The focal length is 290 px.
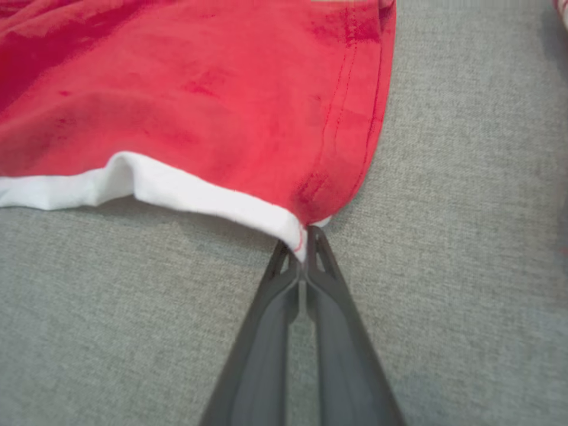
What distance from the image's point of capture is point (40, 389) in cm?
10.6

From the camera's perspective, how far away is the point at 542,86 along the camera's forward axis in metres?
0.116

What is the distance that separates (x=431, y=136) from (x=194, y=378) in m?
0.124

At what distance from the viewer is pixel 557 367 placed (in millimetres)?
79

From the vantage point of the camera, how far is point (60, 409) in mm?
103

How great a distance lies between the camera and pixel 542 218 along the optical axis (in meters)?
0.095

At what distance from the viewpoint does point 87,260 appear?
12.2 centimetres

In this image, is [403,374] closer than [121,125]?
Yes

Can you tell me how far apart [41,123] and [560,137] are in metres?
0.221

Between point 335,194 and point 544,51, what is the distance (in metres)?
0.121

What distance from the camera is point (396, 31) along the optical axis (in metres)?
0.144

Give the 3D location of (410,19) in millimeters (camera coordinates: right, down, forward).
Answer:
(66, -100, 147)

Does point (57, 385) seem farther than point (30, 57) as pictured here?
No

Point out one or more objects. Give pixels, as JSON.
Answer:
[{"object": "white hem", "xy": [292, 227]}]

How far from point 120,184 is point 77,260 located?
3.6 cm

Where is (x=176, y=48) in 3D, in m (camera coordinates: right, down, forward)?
(-0.055, -0.085, 0.150)

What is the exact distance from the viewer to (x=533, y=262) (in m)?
0.090
